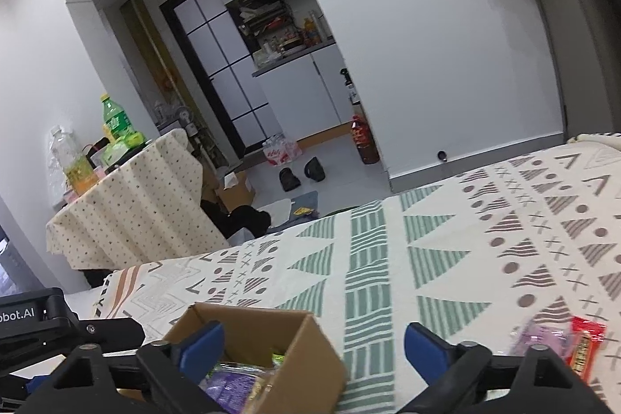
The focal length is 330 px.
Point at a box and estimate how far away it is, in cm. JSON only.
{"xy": [238, 195], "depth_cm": 206.3}
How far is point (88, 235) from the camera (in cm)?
79.1
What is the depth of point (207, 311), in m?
0.32
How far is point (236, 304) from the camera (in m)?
0.48
